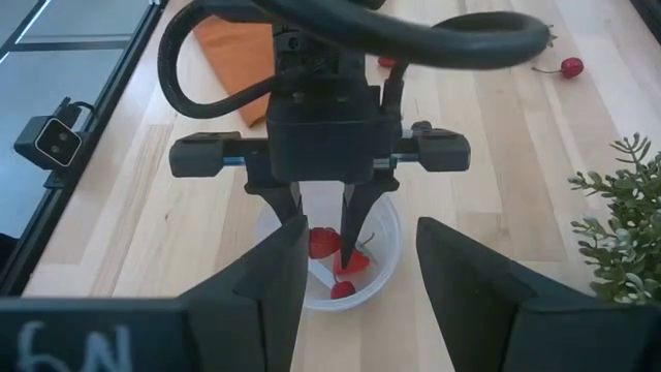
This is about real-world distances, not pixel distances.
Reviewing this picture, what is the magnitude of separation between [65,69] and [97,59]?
0.167 meters

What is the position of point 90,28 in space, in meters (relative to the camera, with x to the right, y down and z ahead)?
(-1.371, -0.893, 1.902)

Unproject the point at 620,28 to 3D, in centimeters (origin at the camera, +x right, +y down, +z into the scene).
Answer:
(38.9, -21.0, 44.9)

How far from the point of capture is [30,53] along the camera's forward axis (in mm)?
1828

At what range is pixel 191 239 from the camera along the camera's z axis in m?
0.337

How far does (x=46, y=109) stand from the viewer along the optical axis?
5.217 feet

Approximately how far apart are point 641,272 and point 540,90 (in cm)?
30.5

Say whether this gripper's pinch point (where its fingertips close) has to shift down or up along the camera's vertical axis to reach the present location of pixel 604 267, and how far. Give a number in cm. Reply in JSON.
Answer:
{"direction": "down", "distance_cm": 2.7}

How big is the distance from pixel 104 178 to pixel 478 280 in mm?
429

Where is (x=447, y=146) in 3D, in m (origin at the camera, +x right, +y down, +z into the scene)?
(0.070, -0.023, 0.200)

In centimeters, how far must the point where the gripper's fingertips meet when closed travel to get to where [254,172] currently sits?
11.2

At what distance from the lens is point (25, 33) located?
192.3cm

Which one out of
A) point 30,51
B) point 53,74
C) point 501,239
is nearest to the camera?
point 501,239

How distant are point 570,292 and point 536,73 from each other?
445 mm

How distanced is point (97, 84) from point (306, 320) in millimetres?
1860

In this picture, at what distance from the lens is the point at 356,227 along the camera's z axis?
0.754 ft

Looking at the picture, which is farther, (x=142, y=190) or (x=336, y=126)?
(x=142, y=190)

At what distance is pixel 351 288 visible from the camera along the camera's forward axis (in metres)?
0.274

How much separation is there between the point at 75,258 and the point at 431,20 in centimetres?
53.5

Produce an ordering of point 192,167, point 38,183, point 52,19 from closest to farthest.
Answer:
1. point 192,167
2. point 38,183
3. point 52,19

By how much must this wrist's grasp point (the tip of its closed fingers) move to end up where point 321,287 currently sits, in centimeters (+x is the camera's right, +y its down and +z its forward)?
(-1.8, 7.2, 18.6)

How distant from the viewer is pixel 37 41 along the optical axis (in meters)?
1.873

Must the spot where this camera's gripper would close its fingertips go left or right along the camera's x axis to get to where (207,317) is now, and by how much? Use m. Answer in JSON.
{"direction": "left", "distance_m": 0.025}

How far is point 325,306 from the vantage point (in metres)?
0.257

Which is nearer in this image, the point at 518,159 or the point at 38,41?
the point at 518,159

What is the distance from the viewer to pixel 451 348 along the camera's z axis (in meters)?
0.085

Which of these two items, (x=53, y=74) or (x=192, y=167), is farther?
(x=53, y=74)
